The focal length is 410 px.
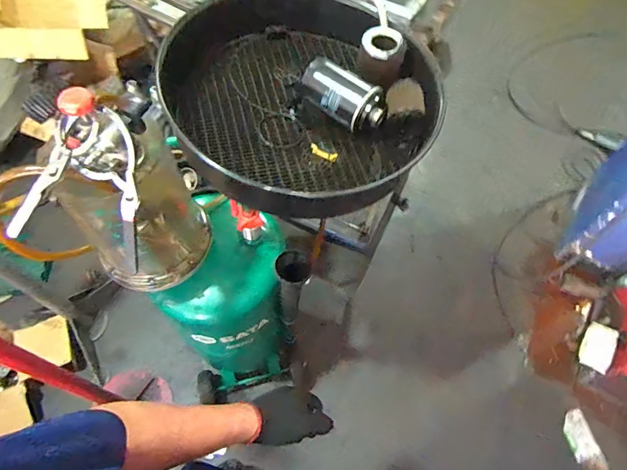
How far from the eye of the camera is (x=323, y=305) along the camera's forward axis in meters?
1.748

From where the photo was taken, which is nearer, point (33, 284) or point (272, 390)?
point (272, 390)

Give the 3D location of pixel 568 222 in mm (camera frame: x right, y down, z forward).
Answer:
(1269, -63, 2043)

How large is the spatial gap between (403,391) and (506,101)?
1.898 m

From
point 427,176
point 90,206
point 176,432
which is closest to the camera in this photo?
point 176,432

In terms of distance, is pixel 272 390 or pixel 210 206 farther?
pixel 272 390

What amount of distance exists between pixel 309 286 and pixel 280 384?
0.433 m

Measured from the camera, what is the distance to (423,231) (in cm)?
195.5

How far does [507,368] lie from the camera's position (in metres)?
1.706

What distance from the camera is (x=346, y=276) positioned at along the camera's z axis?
1.777m

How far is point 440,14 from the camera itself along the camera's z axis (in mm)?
2494

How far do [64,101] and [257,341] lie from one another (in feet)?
3.551

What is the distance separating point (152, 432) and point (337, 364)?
1.282 meters

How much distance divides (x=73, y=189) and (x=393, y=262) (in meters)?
1.423

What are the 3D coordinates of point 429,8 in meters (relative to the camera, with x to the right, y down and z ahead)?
(0.688, -1.347, 2.440)

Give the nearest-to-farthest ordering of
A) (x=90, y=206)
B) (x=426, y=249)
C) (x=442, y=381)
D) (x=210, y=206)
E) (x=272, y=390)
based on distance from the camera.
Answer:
(x=90, y=206) → (x=210, y=206) → (x=272, y=390) → (x=442, y=381) → (x=426, y=249)

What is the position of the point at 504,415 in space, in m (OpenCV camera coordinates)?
(0.763, 0.722, 1.636)

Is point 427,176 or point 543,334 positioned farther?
point 427,176

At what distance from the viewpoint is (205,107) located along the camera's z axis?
659 millimetres

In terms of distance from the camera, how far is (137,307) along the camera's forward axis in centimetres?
175.0

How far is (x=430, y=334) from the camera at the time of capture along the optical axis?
1749 millimetres

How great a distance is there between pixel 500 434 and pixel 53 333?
1.781 metres

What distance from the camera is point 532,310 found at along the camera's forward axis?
174.0 centimetres
